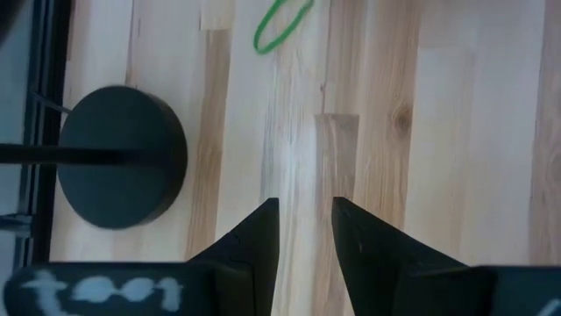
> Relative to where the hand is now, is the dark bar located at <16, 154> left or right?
For the dark bar located at <16, 154>, it's left.
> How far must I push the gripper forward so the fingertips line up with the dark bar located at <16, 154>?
10.2 cm from the fingertips.
